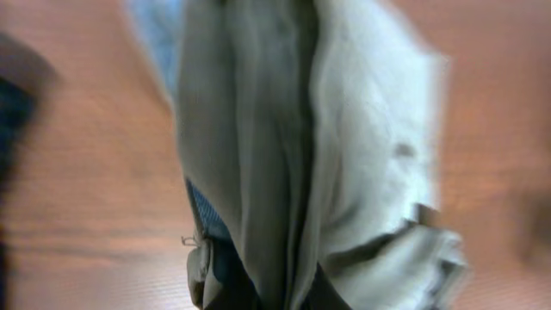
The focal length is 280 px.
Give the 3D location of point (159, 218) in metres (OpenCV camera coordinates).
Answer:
(-0.099, 0.053, 0.234)

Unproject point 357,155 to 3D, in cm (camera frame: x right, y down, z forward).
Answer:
(7.5, 0.0, 26.3)

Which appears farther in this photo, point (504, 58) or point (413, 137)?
point (504, 58)

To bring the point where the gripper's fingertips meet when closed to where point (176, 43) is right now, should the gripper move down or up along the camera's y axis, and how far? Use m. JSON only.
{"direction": "up", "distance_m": 0.127}

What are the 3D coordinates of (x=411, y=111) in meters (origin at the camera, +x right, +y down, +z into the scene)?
(0.137, -0.045, 0.285)

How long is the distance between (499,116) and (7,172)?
1.551ft

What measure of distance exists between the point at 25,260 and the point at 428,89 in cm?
39.2

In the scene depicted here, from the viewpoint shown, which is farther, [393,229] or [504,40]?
[504,40]

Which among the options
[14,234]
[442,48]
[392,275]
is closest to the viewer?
[14,234]

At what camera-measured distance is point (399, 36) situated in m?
0.290

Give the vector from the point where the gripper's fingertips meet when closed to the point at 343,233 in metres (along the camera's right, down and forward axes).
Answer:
(0.060, 0.037, 0.156)

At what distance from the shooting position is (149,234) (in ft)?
0.758

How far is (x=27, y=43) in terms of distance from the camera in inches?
8.81

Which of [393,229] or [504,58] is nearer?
[393,229]

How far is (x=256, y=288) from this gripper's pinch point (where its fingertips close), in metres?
0.034

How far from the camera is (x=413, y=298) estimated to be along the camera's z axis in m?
0.262

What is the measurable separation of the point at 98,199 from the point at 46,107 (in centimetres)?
8.5

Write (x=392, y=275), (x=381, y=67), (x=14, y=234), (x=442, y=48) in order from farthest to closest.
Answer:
(x=442, y=48), (x=381, y=67), (x=392, y=275), (x=14, y=234)

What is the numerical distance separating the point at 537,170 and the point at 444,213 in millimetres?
134

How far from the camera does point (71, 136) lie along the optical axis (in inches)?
8.84

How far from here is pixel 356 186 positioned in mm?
261

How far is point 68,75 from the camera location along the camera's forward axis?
0.747 ft

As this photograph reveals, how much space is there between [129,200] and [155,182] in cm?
2.4

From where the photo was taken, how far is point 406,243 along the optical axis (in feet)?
0.863

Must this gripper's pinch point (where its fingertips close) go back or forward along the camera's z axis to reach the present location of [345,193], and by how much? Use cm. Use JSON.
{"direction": "forward", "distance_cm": 16.2}

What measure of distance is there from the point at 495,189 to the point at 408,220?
0.393 feet

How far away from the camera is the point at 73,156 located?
22.4cm
